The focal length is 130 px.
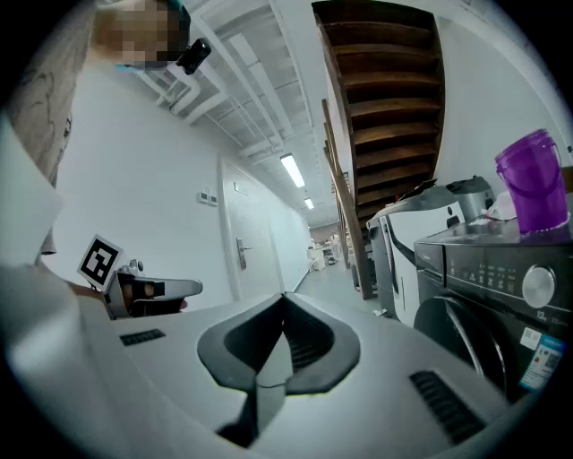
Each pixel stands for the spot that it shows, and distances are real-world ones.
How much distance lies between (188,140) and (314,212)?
4040mm

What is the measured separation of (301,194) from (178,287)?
4.038 meters

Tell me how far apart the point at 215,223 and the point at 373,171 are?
1849 millimetres

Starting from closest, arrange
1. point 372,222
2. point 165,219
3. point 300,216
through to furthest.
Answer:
point 165,219 → point 372,222 → point 300,216

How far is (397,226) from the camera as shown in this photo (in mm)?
704

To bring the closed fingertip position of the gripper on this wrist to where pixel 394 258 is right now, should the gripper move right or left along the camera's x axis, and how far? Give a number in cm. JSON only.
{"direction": "right", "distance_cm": 74.1}

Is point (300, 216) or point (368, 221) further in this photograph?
point (300, 216)

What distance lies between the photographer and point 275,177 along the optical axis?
303.0 cm

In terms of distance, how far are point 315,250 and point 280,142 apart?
10.659 feet

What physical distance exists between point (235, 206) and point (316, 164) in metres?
2.116

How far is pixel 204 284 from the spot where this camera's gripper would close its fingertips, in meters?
1.046

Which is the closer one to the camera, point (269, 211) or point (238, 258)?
point (238, 258)

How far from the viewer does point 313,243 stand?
14.602 feet

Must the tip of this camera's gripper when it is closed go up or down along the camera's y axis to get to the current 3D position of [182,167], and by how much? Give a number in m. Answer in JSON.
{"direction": "up", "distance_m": 0.563}

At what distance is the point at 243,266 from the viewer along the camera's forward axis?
1.336m

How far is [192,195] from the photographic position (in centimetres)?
96.1

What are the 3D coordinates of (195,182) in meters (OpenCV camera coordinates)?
(-0.784, -0.406, 1.014)

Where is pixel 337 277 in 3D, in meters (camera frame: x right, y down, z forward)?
(1.189, 1.102, 2.871)

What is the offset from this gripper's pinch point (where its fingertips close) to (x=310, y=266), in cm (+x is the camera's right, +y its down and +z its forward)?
(77.1, 112.4, 400.0)

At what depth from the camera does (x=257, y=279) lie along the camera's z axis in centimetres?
151.6

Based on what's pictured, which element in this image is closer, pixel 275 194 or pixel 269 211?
pixel 269 211

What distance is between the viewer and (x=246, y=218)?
1.655 m

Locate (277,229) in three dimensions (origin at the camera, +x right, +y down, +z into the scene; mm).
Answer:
(-162, 15, 2487)

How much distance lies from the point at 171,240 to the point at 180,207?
0.857 ft

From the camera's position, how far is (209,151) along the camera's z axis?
1.228 meters

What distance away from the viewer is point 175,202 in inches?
31.77

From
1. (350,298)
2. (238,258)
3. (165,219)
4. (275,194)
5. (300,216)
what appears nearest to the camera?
(165,219)
